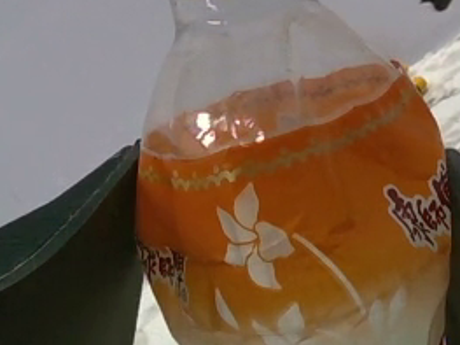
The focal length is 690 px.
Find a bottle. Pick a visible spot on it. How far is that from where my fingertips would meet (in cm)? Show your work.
Where the fingertips would meet: at (293, 163), depth ≈ 14.9 cm
Bottle: at (292, 191), depth ≈ 10.6 cm
Ahead = object depth - fingertip depth = 10.6 - 14.9 = -4.3 cm
Right of the fingertips ≈ 0.2 cm
Down from the fingertips ≈ -0.1 cm
Distance = sqrt(ahead^2 + right^2 + down^2) = sqrt((-4.3)^2 + 0.2^2 + (-0.1)^2) = 4.3 cm
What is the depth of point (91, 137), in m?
0.670
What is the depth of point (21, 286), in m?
0.082
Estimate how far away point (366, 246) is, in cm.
10.6
